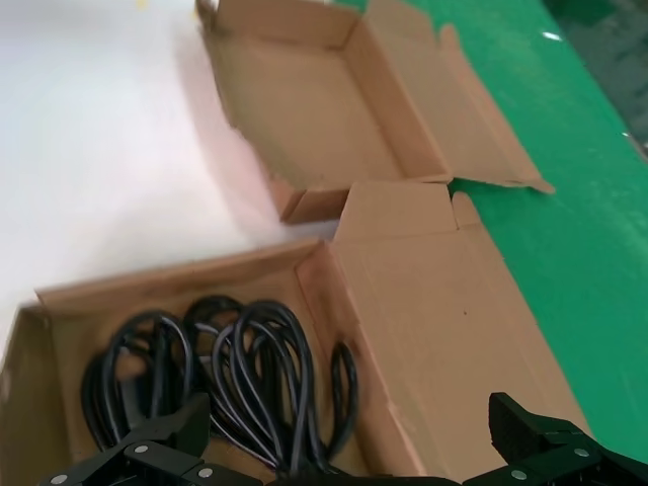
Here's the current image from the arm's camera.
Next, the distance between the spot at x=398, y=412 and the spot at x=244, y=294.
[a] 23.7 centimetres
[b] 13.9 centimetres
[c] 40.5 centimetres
[b]
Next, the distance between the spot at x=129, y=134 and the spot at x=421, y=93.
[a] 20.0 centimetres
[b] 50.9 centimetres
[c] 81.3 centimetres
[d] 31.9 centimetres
[d]
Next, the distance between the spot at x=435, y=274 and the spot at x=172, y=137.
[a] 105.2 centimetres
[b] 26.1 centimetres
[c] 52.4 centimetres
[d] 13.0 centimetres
[b]
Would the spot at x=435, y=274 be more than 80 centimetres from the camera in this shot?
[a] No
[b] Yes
[a]
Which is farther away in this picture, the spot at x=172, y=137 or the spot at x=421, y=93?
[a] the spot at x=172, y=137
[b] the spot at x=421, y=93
[b]
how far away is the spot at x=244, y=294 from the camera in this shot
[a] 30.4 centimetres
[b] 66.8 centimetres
[a]
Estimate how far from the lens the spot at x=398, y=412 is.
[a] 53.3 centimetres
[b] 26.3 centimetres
[b]
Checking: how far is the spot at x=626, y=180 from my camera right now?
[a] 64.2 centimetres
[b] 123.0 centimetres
[a]
